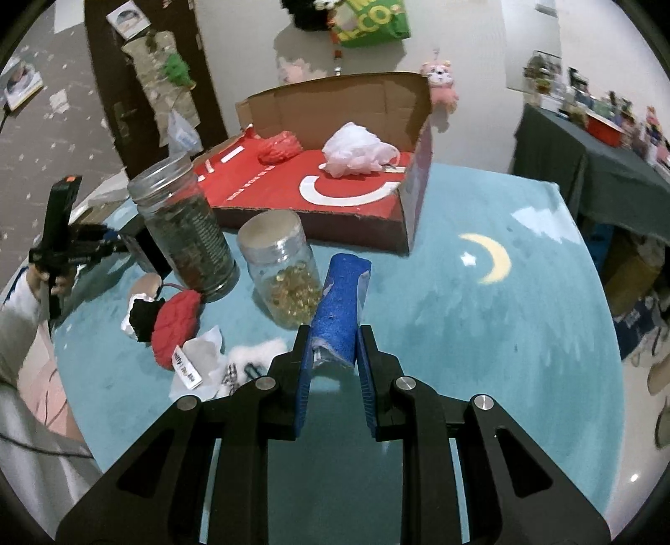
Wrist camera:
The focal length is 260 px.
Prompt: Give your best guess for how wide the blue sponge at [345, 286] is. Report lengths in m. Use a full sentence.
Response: To grasp the blue sponge at [345, 286], the gripper must open about 0.021 m.

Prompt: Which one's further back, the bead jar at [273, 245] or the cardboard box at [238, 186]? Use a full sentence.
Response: Of the bead jar at [273, 245] and the cardboard box at [238, 186], the camera is farther from the cardboard box.

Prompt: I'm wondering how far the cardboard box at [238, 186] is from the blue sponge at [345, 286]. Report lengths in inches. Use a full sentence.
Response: The distance of the blue sponge at [345, 286] from the cardboard box at [238, 186] is about 13.9 in.

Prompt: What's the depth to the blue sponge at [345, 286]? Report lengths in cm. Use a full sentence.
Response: From where the picture was taken, the blue sponge at [345, 286] is about 12.6 cm away.

